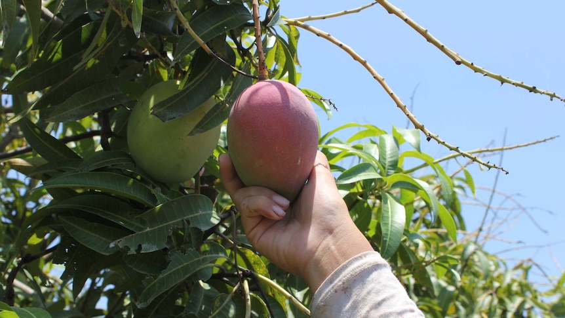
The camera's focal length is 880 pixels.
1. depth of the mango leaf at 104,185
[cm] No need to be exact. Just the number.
96
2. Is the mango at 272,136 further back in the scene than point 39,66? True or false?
False
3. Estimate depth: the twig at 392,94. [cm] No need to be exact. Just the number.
92
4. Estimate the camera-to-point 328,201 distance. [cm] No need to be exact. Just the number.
92
